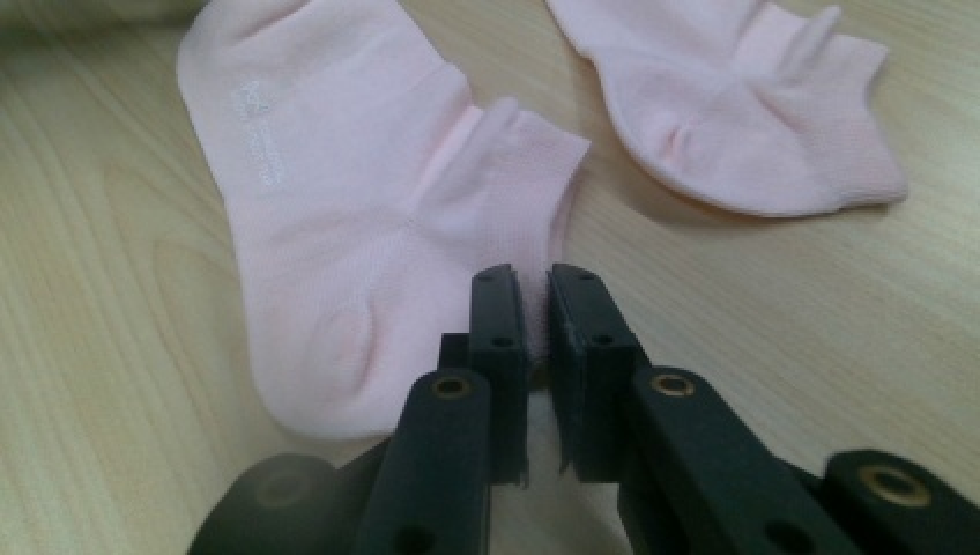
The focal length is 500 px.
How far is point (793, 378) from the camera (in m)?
0.11
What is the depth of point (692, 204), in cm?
13.3
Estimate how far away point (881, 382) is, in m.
0.10
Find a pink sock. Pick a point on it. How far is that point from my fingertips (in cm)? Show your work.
Where the fingertips would meet: at (528, 306), depth ≈ 11.2 cm
Pink sock: at (394, 188), depth ≈ 12.8 cm
Forward = object depth − fingertip depth = 12.8 − 11.2 = 1.6 cm
Right of the fingertips ≈ -3.3 cm
Down from the fingertips ≈ -2.9 cm
Distance = √(forward² + right² + down²) = √(1.6² + (-3.3)² + (-2.9)²) = 4.7 cm
